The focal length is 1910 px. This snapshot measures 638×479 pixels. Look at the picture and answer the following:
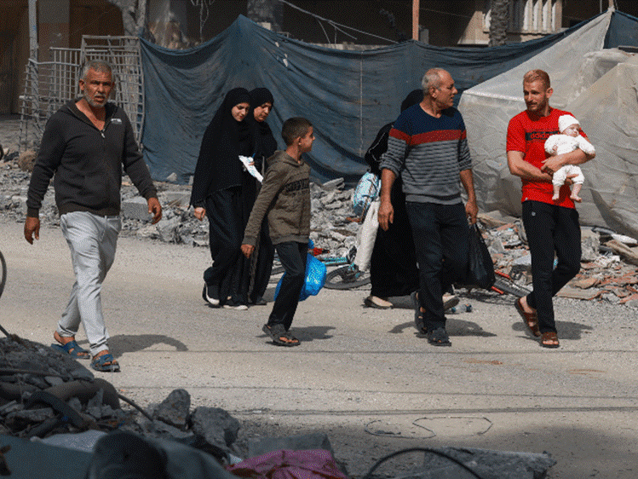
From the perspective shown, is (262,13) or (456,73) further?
(262,13)

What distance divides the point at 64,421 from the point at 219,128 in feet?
30.2

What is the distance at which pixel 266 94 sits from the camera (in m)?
16.4

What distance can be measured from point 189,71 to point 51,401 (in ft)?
81.5

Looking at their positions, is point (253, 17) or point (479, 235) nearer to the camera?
point (479, 235)

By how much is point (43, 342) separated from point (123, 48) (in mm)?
21739

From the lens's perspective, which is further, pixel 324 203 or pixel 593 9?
pixel 593 9

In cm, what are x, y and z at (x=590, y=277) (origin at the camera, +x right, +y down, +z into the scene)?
(268, 37, 1888)

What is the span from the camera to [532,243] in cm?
1358

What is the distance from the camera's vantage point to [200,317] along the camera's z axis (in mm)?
15541

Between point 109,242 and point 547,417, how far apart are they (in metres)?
3.37

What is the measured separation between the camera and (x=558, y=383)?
38.4 feet

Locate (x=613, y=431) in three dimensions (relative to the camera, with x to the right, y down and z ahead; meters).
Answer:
(1.49, 0.97, 9.67)

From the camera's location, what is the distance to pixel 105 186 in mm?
11956

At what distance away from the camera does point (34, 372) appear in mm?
8067

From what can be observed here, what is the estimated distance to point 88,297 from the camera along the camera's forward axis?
1174cm

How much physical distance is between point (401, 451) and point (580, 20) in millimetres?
51604

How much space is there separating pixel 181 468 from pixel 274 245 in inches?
328

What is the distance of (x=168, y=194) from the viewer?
27904mm

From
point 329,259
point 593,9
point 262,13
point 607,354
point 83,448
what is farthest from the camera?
point 593,9

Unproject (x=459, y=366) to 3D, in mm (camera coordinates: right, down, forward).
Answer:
(924, 832, 12556)

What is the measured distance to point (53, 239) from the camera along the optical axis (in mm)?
22778

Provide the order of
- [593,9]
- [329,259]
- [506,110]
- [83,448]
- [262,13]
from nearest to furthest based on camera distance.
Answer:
[83,448]
[329,259]
[506,110]
[262,13]
[593,9]
